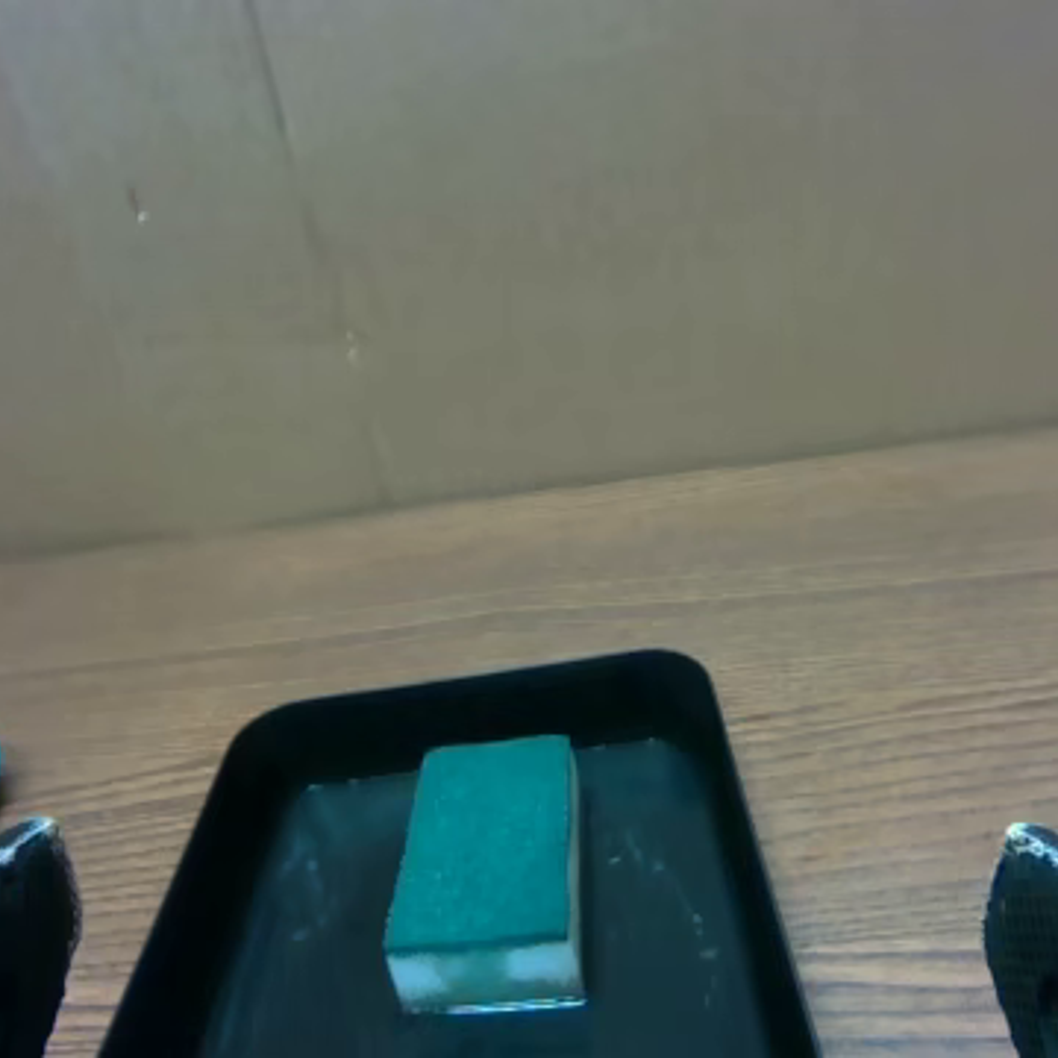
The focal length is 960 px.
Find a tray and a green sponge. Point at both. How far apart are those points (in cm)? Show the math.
Tray: pixel (257, 983), depth ≈ 31.4 cm
Green sponge: pixel (486, 909), depth ≈ 28.6 cm
Gap in the image plane ≈ 8.5 cm
Depth gap = 31.4 - 28.6 = 2.8 cm
Straight-line distance = √(gap in the image plane² + depth gap²) = √(8.5² + 2.8²) = 8.9 cm
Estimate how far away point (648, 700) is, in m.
0.380
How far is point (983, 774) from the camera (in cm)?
34.4
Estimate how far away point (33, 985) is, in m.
0.088
